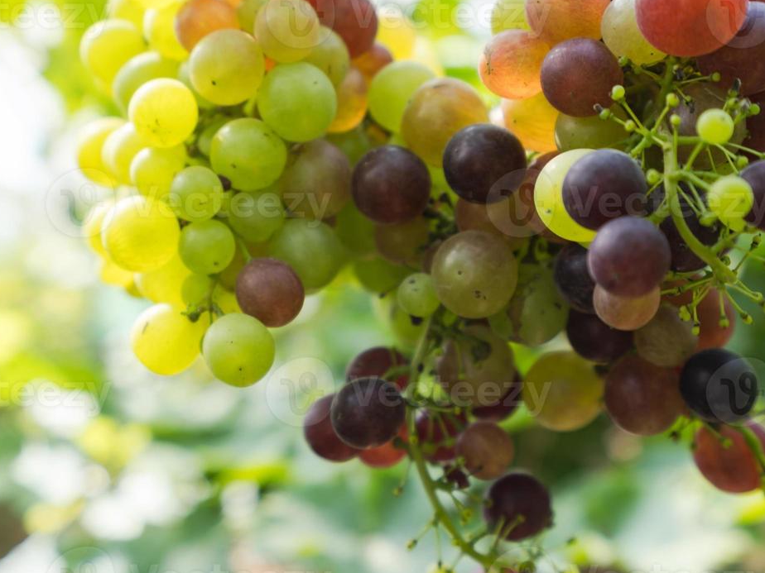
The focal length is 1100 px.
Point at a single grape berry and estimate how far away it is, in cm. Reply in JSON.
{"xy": [603, 188], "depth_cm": 18.8}
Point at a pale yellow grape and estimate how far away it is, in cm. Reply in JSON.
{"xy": [554, 197], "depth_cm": 20.4}
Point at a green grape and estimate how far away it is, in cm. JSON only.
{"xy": [474, 274], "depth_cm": 22.2}
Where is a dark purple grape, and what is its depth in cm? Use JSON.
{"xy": [754, 51], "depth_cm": 20.1}
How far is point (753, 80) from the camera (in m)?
0.204
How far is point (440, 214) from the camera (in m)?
0.249
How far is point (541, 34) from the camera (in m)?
0.221
